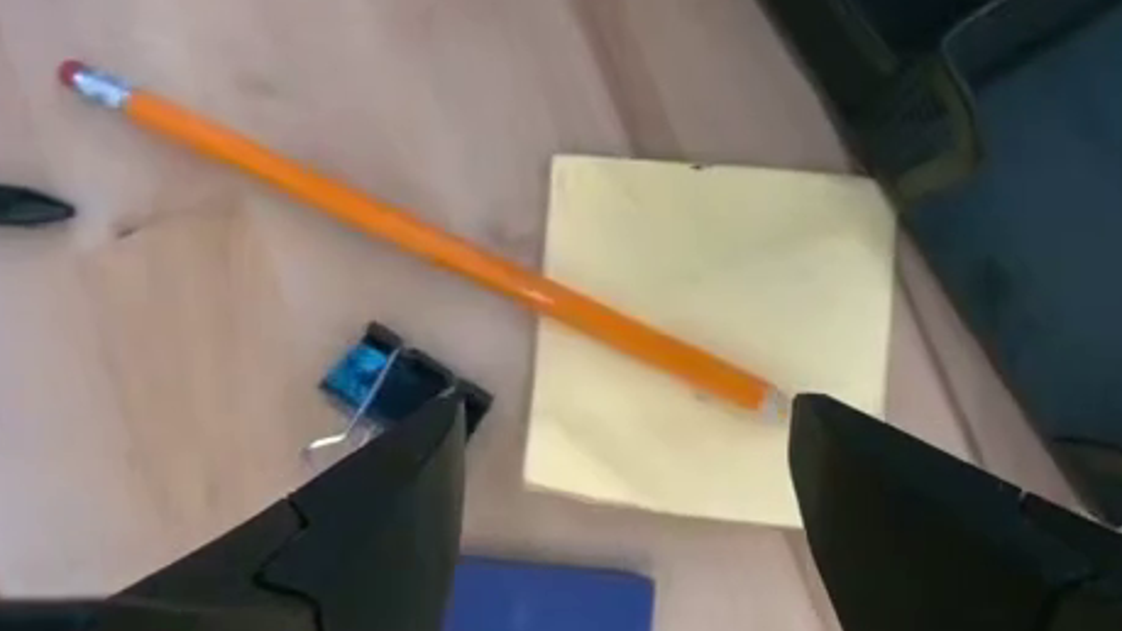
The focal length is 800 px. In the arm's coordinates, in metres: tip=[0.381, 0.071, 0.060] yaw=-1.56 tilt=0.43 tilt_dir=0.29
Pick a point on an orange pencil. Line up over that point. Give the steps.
Orange pencil: at (732, 382)
Where the gripper would land: (655, 401)
Offset right in the picture: about 0.016 m
Offset up in the picture: about 0.005 m
Picture right, in the arm's axes = (cos(yaw), sin(yaw)) = (cos(-1.56), sin(-1.56)) = (0.011, -1.000)
Picture up, in the arm's axes = (-sin(yaw), cos(yaw)) = (1.000, 0.011)
Move = offset right * picture right + offset up * picture up = 0.016 * (0.011, -1.000) + 0.005 * (1.000, 0.011) = (0.005, -0.016) m
Target = tip + move = (0.381, 0.071) + (0.005, -0.016) = (0.386, 0.055) m
Distance to move = sqrt(0.005^2 + (-0.016)^2) = 0.017 m
Lined up before the move (within 0.02 m)? 0.017 < 0.02, so yes
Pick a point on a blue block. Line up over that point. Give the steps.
Blue block: at (531, 612)
Where the gripper would land: (655, 401)
Offset right in the picture: about -0.026 m
Offset up in the picture: about -0.046 m
Picture right, in the arm's axes = (cos(yaw), sin(yaw)) = (cos(-1.56), sin(-1.56)) = (0.011, -1.000)
Picture up, in the arm's axes = (-sin(yaw), cos(yaw)) = (1.000, 0.011)
Move = offset right * picture right + offset up * picture up = -0.026 * (0.011, -1.000) + (-0.046) * (1.000, 0.011) = (-0.046, 0.025) m
Target = tip + move = (0.381, 0.071) + (-0.046, 0.025) = (0.335, 0.096) m
Distance to move = sqrt((-0.046)^2 + 0.025^2) = 0.052 m
Lined up before the move (within 0.02 m)? 0.052 >= 0.02, so no
